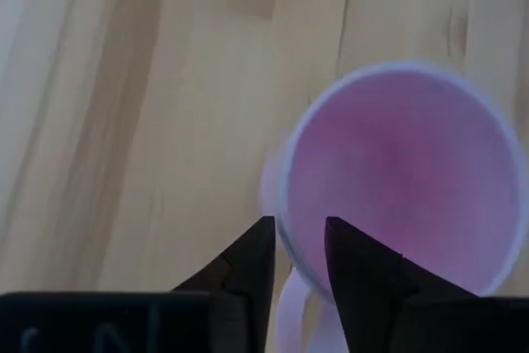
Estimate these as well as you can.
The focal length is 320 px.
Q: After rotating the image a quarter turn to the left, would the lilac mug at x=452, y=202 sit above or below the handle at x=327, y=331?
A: above
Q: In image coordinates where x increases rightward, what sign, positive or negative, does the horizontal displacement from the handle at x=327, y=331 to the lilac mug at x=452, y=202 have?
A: positive
